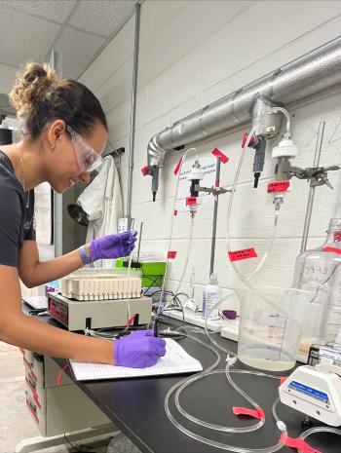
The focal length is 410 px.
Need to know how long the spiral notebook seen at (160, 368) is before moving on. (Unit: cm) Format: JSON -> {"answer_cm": 26.4}
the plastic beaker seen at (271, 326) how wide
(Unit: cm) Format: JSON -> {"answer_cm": 14.3}
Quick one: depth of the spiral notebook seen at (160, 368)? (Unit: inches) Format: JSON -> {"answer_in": 33.6}
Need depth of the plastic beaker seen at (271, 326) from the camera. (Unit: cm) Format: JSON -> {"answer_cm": 93.5}
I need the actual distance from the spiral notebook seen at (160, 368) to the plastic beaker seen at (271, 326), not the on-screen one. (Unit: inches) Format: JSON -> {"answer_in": 10.8}
